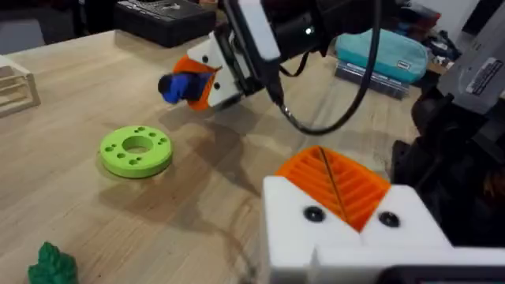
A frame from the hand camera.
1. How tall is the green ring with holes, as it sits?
0.021 metres
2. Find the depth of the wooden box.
0.412 metres
